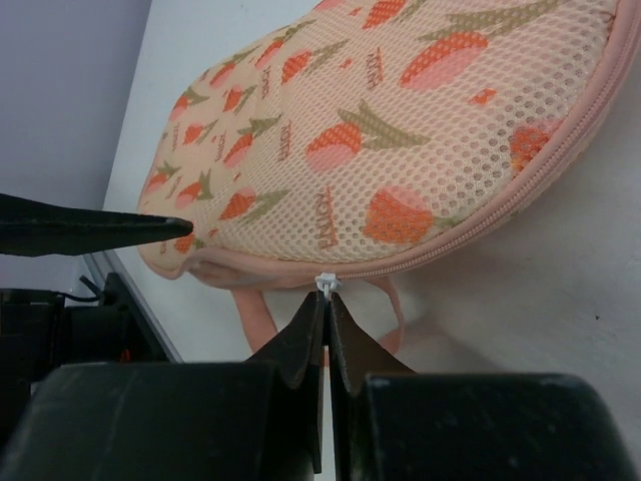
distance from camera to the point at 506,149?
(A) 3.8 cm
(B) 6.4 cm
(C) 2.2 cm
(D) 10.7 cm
(D)
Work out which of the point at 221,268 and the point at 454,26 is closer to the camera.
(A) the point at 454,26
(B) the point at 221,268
(A)
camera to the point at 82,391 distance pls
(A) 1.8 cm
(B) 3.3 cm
(B)
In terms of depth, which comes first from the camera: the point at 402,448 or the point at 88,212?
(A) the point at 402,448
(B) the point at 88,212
(A)
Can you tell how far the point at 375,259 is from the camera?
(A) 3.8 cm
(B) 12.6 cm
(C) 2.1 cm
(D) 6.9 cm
(B)
